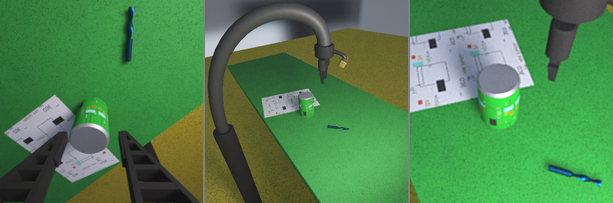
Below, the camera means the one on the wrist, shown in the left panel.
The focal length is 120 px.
the can at pixel (x=90, y=127) depth (cm): 20.9
measured depth of the surface at (x=169, y=49) (cm): 25.4
the surface at (x=107, y=124) camera depth (cm): 24.6
the surface at (x=66, y=27) range from camera (cm): 23.8
the surface at (x=192, y=155) depth value (cm): 138.0
the surface at (x=66, y=27)–the surface at (x=119, y=96) distance (cm): 18.2
